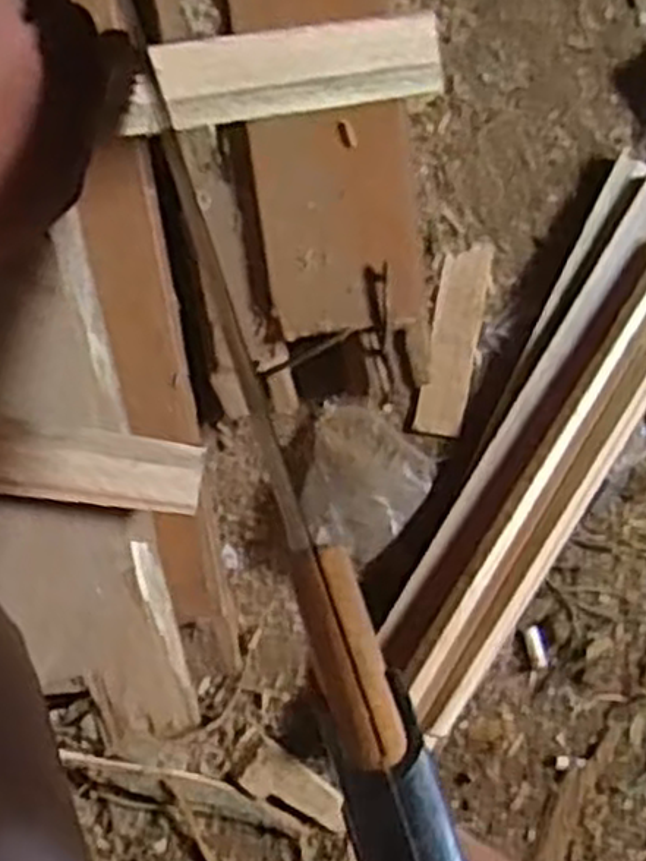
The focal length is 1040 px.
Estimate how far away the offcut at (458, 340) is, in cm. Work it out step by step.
Endpoints: (473, 244), (434, 437)
Physical span: about 12.8 cm
Span in pixels = sqrt((473 - 434)^2 + (437 - 244)^2) = 197 px
Distance from the camera = focal length * physical span / span in pixels = 1040 * 12.8 / 197 = 67.6 cm
